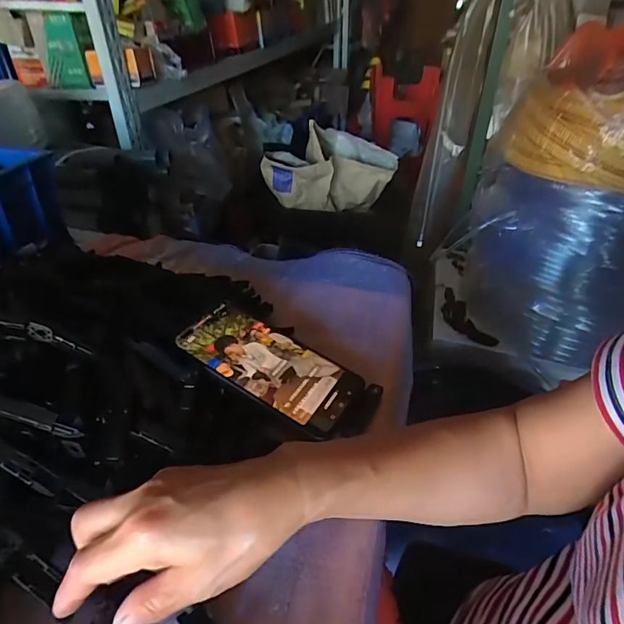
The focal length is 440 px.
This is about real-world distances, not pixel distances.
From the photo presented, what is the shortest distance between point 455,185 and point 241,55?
0.74m

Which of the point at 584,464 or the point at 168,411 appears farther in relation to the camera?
the point at 168,411

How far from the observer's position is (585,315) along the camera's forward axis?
74.3cm

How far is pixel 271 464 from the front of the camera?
0.817 feet

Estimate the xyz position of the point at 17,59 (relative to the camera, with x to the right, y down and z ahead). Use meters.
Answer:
(-0.637, -0.546, 0.959)

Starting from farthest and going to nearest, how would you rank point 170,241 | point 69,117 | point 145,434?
point 69,117 → point 170,241 → point 145,434

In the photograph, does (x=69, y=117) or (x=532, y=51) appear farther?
(x=69, y=117)

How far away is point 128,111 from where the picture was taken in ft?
3.01

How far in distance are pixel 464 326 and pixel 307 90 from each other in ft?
6.44

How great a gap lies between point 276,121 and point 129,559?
173.5 cm

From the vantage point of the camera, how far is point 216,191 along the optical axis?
1.19m

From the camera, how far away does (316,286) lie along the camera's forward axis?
0.52m

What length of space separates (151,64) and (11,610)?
975 millimetres

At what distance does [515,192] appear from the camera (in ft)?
2.49

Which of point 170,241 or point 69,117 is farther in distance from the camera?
point 69,117

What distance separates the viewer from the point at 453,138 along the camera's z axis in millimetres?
1011

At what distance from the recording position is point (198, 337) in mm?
395

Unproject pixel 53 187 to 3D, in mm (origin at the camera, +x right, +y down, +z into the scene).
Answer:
(-327, -157, 560)

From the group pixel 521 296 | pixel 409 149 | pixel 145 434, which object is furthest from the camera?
pixel 409 149

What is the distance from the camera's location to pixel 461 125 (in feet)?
3.31

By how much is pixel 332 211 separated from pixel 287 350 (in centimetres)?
85.8

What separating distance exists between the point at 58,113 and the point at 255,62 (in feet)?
1.93

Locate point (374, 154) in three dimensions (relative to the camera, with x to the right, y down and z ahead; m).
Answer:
(0.170, -0.427, 1.198)
